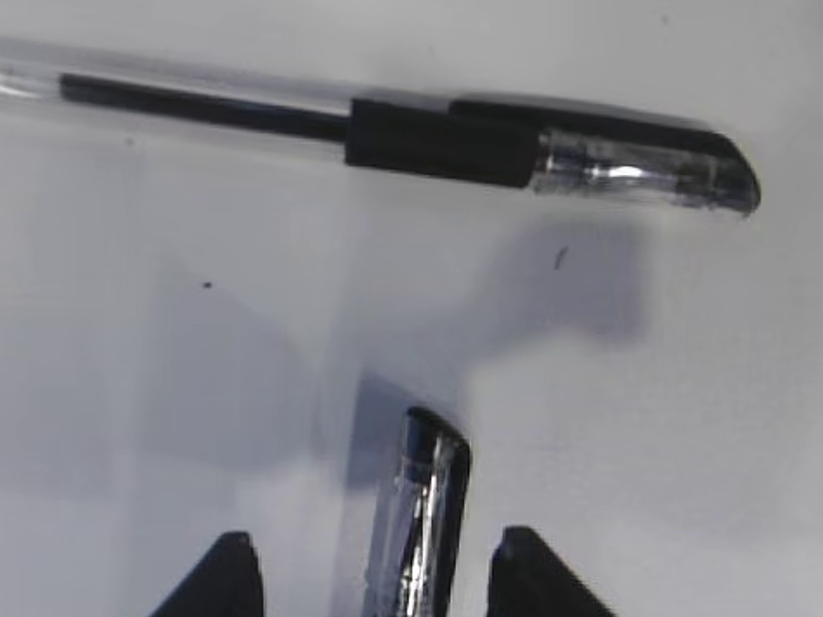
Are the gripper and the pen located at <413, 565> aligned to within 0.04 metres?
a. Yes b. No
a

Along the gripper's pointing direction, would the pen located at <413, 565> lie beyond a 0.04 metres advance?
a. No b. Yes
a

